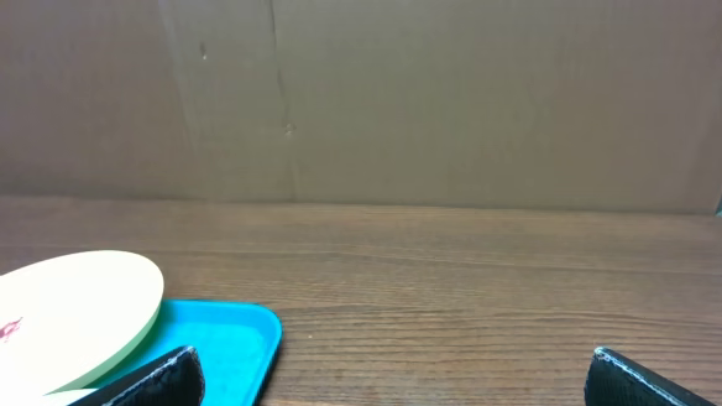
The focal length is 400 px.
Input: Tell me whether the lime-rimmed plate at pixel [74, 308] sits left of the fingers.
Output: yes
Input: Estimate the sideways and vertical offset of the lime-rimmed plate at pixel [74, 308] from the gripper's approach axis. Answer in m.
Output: left 0.303 / down 0.161
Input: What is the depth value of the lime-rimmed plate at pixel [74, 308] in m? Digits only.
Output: 0.377
